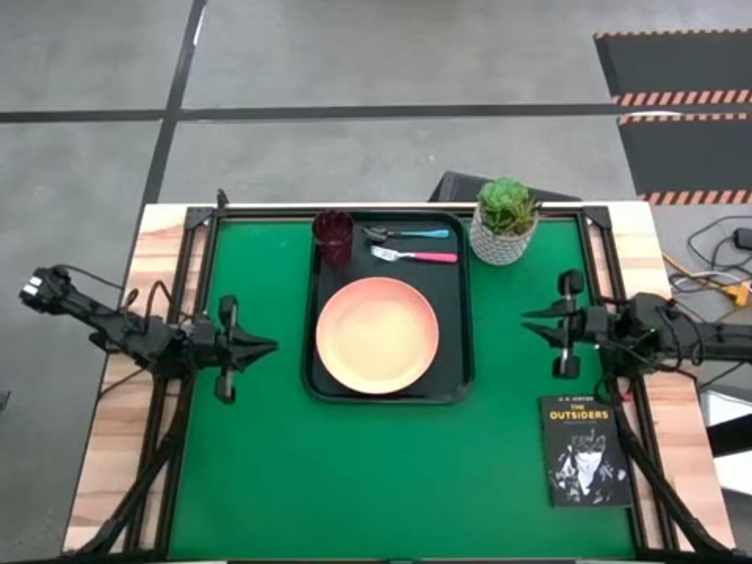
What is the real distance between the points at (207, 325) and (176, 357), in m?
0.093
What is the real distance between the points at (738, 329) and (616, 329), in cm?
21.2
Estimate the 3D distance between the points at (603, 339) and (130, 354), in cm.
76.1
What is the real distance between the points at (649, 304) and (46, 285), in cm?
101.1
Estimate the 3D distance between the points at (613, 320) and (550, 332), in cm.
10.9
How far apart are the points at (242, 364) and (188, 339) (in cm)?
9.9
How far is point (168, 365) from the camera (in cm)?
84.0
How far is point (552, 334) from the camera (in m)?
0.849
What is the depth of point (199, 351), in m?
0.798
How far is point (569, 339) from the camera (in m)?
0.853
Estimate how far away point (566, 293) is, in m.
0.877
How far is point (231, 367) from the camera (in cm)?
84.5
